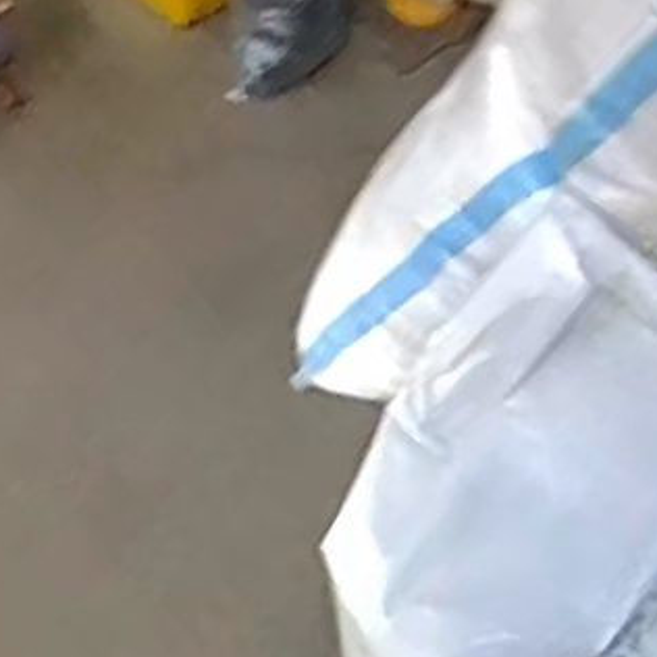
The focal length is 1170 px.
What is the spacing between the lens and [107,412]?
4.980 feet

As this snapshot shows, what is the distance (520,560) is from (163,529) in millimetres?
443

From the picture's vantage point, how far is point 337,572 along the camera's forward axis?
1.28 metres

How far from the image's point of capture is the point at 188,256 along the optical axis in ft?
5.43

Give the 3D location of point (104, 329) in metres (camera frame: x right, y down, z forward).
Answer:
(-0.304, 0.002, 1.575)

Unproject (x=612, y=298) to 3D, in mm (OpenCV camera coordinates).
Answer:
(293, -34, 1285)

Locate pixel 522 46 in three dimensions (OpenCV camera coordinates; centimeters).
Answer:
(22.1, -32.4, 136.4)

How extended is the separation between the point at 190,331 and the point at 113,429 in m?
0.18

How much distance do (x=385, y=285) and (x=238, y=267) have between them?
0.873 feet

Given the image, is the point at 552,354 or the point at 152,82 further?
the point at 152,82

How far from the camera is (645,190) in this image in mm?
1257

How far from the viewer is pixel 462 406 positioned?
134.2 centimetres

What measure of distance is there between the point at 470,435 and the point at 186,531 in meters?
0.38

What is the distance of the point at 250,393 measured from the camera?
1.58m

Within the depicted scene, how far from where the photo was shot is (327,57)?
1828 millimetres

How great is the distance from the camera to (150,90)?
70.63 inches

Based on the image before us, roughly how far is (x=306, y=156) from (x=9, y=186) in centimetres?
45.1

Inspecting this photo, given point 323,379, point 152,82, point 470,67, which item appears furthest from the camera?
point 152,82

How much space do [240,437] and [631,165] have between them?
0.61 metres

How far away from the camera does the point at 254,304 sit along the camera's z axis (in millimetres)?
1648

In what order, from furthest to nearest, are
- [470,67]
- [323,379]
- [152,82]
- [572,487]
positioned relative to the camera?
[152,82], [323,379], [470,67], [572,487]

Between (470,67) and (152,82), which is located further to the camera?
(152,82)

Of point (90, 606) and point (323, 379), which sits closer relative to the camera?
point (90, 606)
